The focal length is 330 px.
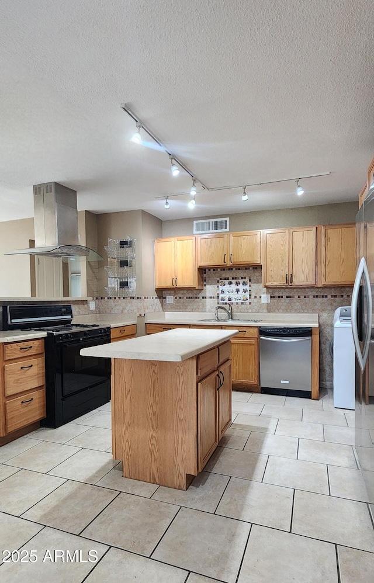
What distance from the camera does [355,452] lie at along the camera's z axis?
2533 millimetres

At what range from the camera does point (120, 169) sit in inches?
125

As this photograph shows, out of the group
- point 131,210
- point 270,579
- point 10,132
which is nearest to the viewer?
point 270,579

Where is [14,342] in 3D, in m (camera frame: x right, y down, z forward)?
(-1.46, 0.43, 2.79)

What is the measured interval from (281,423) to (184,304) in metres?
2.49

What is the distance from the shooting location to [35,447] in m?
2.68

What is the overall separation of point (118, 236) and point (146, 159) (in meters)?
1.99

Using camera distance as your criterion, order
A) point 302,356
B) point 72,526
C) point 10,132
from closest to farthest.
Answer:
1. point 72,526
2. point 10,132
3. point 302,356

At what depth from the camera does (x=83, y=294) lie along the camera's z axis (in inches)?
183

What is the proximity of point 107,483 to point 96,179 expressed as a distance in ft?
9.13

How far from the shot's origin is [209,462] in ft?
7.88

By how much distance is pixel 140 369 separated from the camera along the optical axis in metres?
2.15

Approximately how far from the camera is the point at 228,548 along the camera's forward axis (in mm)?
1576

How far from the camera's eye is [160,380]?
2.11 meters

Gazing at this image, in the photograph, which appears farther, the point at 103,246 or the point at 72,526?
the point at 103,246

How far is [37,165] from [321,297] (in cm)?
369

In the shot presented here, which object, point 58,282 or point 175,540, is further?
point 58,282

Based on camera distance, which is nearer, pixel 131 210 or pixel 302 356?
pixel 302 356

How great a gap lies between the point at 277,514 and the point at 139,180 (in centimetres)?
309

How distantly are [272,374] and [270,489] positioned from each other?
6.75ft

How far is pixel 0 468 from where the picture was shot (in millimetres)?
2350

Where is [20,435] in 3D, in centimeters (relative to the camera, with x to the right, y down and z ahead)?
(-146, 127, 290)

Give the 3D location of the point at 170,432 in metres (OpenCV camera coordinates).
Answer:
(-0.11, 0.89, 2.08)
